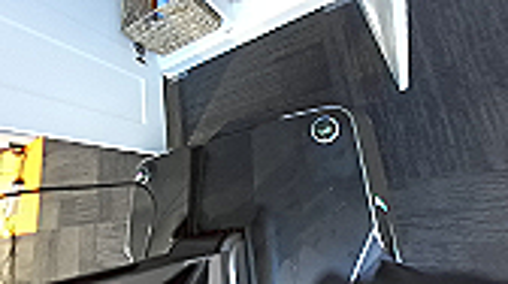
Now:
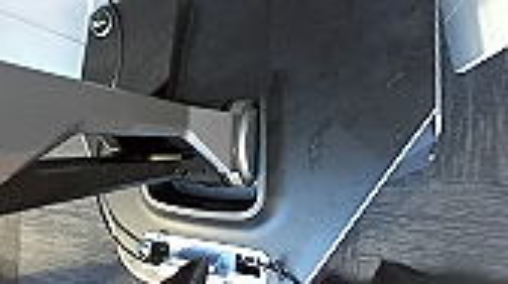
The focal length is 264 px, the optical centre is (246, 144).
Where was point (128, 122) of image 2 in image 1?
out of view
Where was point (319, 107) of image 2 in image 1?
[291, 231]
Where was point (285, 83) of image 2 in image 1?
[266, 213]
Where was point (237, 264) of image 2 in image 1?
out of view
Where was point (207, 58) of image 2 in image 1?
[214, 194]
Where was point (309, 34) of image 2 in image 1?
[278, 175]
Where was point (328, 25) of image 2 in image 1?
[289, 168]
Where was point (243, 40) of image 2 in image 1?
[237, 179]
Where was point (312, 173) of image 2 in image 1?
out of view
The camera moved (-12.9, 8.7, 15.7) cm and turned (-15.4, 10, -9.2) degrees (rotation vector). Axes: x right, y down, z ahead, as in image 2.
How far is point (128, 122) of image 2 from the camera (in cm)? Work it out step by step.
Match in image 1: out of view, so can't triangulate
Depth by eye ~ 18.9 cm
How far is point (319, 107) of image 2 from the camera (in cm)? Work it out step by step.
Match in image 1: (291, 231)
Lens distortion: small
With the camera's turn undone = (291, 231) rotated by (15.4, -10, 9.2) degrees = (235, 159)
Shift in x = 235 - 319 = -84 px
Pixels from centre = 235 - 246 = -11 px
Depth = (focal length * move right - pixels from centre * move ahead) / shift = (264 * (-12.9) - (-11) * 15.7) / (-84) = (-3405.6 - (-172.7)) / (-84) = -3232.9 / (-84) = 38.5 cm
